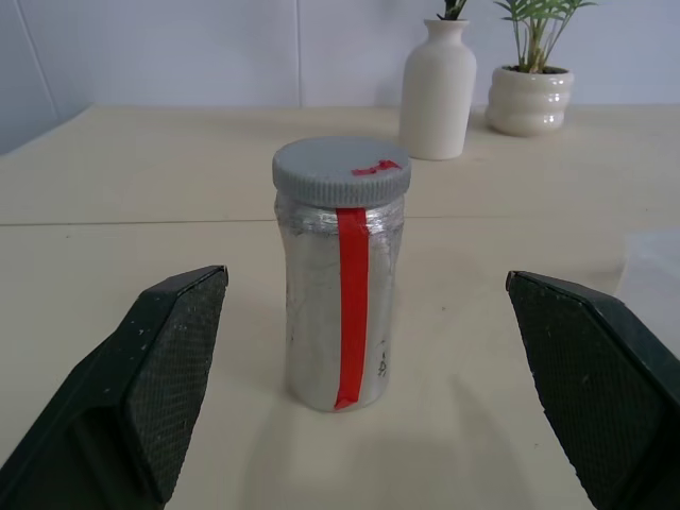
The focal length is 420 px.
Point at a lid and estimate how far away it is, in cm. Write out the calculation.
Pixel: (329, 170)
Edge pixels: (273, 172), (410, 172)
Apparent size = 410 - 273 = 137 px
Actual size ~ 4.2 cm
Depth = focal length * actual size / apparent size = 420 * 4.2 / 137 = 12.9 cm
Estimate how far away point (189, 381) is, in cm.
7.8
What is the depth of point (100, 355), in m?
0.064
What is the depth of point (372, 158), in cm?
13.6
